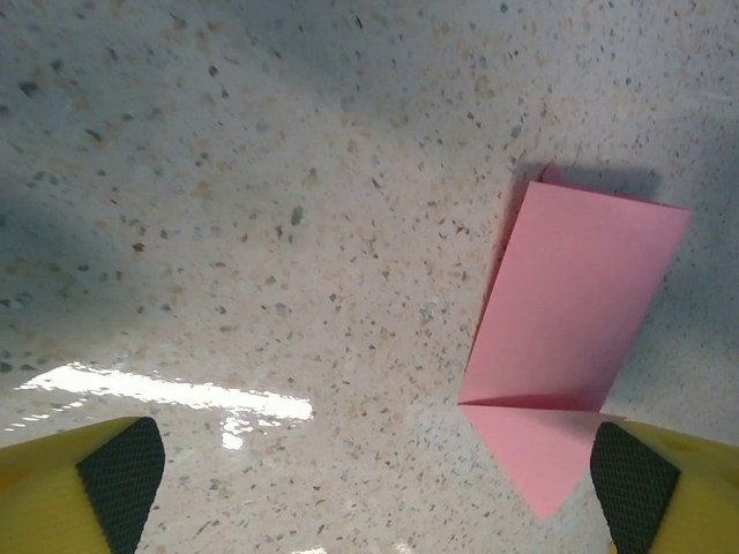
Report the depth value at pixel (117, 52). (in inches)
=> Estimated at 3.7 in.
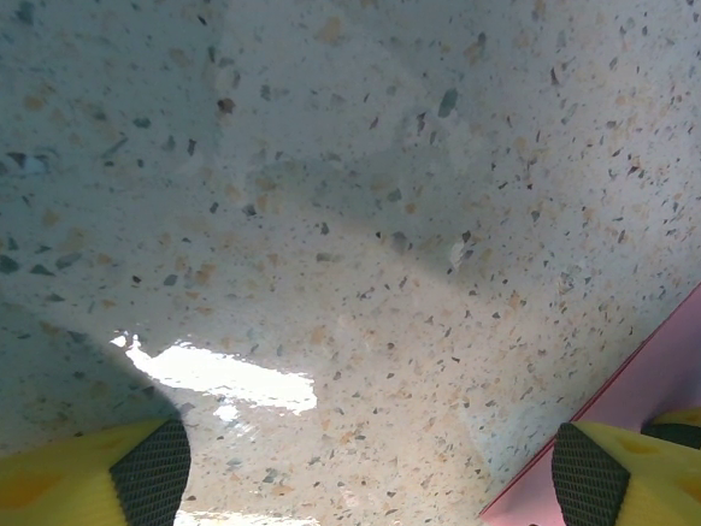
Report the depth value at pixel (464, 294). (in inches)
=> Estimated at 4.3 in.
